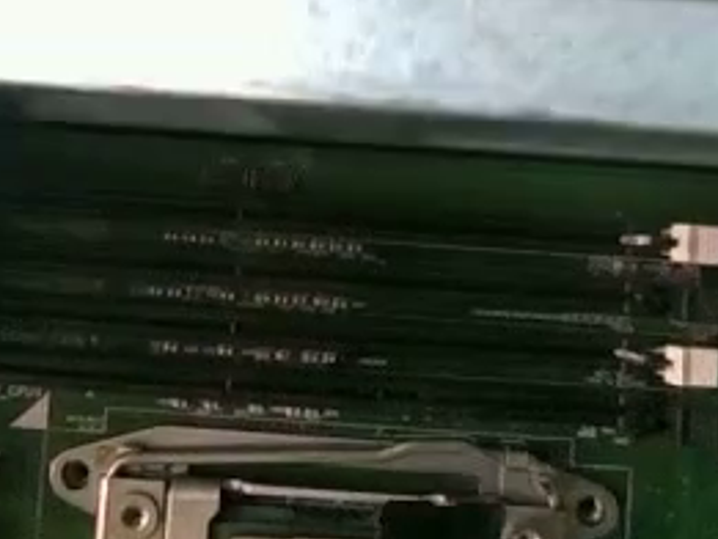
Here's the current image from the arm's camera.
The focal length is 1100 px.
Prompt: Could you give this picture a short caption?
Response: Close-up of a circuit board with memory slots

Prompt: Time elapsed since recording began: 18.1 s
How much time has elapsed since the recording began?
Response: 18.1 s

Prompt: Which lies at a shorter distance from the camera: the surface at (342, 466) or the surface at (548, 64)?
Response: The surface at (548, 64), it seems.

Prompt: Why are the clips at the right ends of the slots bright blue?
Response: They aren't blue; the clips on the right look white or pale pinkish.

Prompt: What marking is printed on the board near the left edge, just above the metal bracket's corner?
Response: There is a small pale solid triangle printed there.

